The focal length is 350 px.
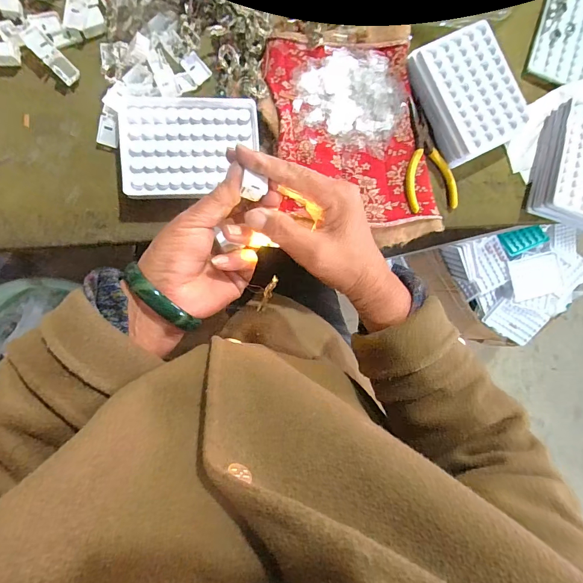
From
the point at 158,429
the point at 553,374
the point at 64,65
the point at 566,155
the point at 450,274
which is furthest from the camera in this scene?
the point at 553,374

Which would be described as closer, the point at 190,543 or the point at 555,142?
the point at 190,543

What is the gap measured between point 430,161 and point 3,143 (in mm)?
441

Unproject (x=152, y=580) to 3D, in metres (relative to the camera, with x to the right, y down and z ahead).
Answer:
(-0.054, 0.111, 0.133)

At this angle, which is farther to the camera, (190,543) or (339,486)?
(339,486)

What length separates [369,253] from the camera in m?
0.273

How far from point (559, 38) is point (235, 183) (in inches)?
17.62

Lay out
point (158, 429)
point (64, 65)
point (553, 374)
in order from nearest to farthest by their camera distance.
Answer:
point (158, 429), point (64, 65), point (553, 374)

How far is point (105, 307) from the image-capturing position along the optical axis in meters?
0.241

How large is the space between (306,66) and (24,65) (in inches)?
10.87

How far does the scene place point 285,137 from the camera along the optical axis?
0.357m

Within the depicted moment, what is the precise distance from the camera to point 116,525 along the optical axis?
161 mm

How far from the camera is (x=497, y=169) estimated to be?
1.326 feet

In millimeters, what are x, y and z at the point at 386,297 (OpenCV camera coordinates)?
(76, 5, 276)

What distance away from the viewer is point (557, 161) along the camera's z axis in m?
0.380

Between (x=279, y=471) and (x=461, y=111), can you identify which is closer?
(x=279, y=471)

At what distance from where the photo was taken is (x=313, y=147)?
0.365 m

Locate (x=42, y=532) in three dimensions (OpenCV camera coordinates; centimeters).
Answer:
(-10.3, 9.9, 14.3)

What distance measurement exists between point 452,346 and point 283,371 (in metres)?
0.143

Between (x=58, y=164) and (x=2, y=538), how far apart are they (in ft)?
1.082

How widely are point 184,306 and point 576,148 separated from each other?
44.2 centimetres

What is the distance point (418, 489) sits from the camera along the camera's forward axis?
167 mm

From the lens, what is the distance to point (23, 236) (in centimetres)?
33.9
